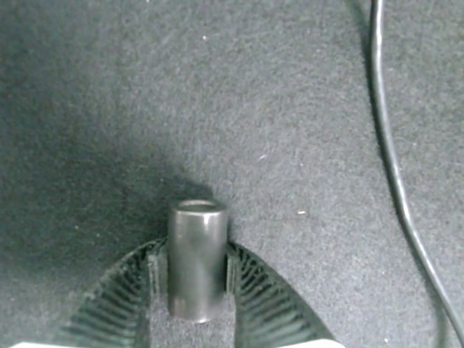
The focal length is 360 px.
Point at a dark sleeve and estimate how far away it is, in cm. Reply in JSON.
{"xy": [198, 259], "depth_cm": 11.3}
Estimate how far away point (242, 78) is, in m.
0.118
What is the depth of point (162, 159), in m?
0.121
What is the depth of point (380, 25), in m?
0.117
